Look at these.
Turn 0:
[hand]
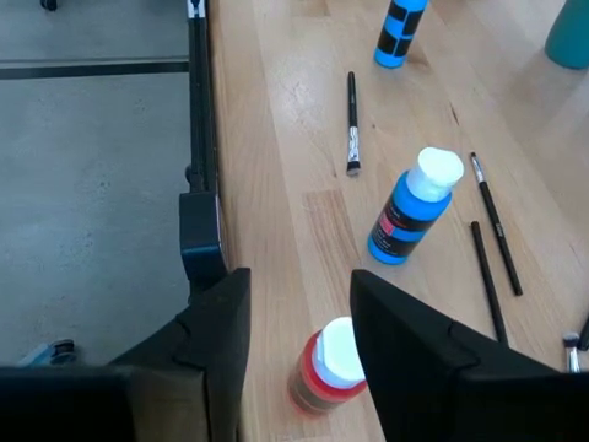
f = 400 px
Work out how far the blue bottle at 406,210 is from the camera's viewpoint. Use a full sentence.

Looking through the camera, the blue bottle at 406,210 is about 25.4 centimeters away.

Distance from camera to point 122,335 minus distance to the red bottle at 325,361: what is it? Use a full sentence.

Along the optical axis, point 122,335 lies beyond the red bottle at 325,361 by 90.6 centimeters.

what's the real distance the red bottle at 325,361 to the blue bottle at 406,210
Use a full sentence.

The distance separating the red bottle at 325,361 and the blue bottle at 406,210 is roughly 12.3 centimeters.

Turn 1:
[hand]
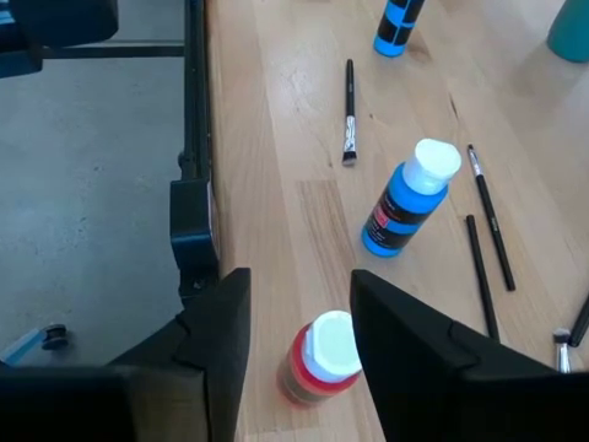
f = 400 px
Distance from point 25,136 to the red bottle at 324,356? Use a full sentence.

A straight line from the red bottle at 324,356 to point 25,136 would be 155.4 centimeters long.

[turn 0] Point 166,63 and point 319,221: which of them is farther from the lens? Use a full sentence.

Of point 166,63 and point 319,221, the one with the larger depth is point 166,63.

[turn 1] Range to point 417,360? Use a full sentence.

Seen from the camera, point 417,360 lies at a depth of 7.1 centimeters.

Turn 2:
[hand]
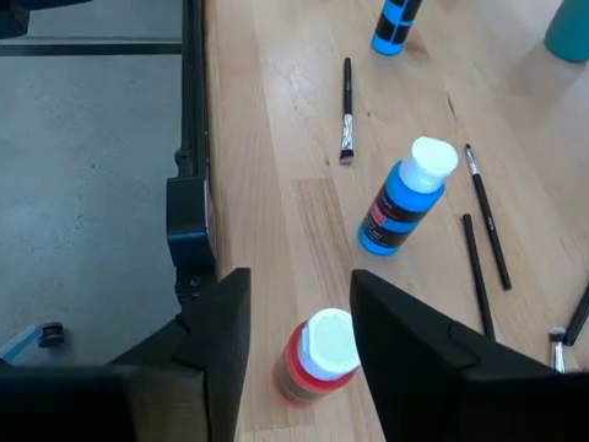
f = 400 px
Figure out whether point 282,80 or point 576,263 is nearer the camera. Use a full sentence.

Comparing point 576,263 and point 282,80, the smaller distance from the camera belongs to point 576,263.

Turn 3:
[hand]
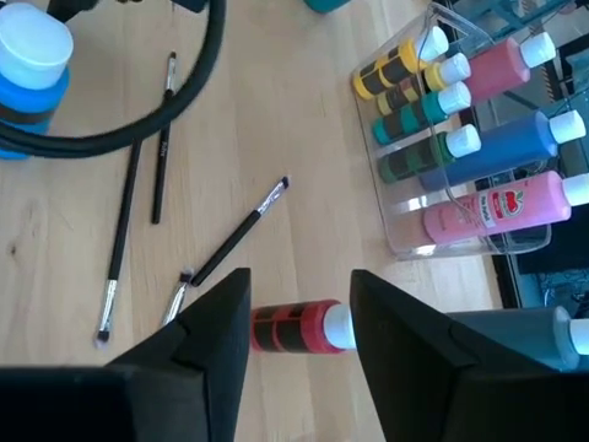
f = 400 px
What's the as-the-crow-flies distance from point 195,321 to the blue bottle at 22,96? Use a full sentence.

The distance separating point 195,321 and the blue bottle at 22,96 is roughly 15.2 centimeters.

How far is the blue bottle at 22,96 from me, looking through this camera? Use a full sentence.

The blue bottle at 22,96 sits 16.3 centimeters from the camera.

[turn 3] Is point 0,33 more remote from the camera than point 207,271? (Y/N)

N

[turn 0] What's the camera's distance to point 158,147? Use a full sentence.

Relative to the camera, point 158,147 sits at a depth of 143.3 centimeters.

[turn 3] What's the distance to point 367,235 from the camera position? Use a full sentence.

The range from the camera to point 367,235 is 41.8 centimeters.

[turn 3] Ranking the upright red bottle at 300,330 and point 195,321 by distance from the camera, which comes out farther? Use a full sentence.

When the upright red bottle at 300,330 and point 195,321 are compared by camera distance, the farther is the upright red bottle at 300,330.

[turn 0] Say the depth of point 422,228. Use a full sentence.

From the lens, point 422,228 is about 26.6 centimeters away.

